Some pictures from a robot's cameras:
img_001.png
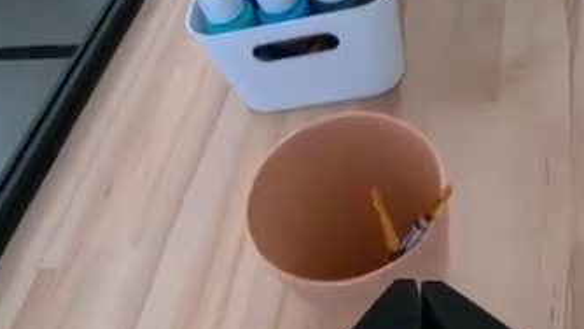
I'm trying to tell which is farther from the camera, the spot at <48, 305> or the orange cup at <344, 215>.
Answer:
the spot at <48, 305>
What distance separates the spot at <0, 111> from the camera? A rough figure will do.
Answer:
2075 millimeters
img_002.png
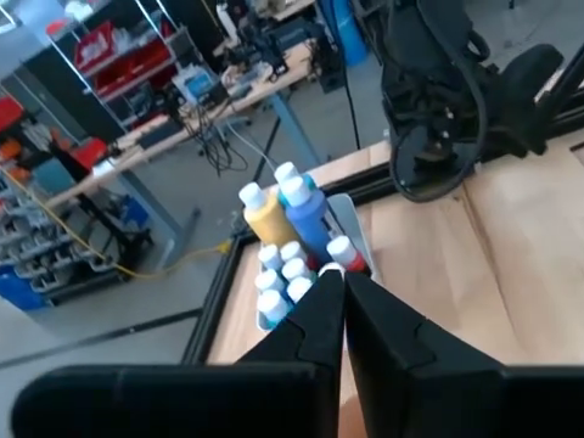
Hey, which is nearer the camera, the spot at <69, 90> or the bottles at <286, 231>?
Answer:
the bottles at <286, 231>
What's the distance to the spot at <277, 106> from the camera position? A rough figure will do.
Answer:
2178 millimeters
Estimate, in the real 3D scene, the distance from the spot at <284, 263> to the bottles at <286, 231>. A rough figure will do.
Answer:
41 millimeters
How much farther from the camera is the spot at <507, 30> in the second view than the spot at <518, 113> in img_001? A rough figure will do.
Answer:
2545 millimeters
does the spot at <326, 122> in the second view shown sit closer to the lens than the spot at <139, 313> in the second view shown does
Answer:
no
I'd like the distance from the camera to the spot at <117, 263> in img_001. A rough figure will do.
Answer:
393 millimeters
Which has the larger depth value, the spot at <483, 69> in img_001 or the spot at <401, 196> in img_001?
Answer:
the spot at <483, 69> in img_001
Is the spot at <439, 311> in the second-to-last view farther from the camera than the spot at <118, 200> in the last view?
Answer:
no
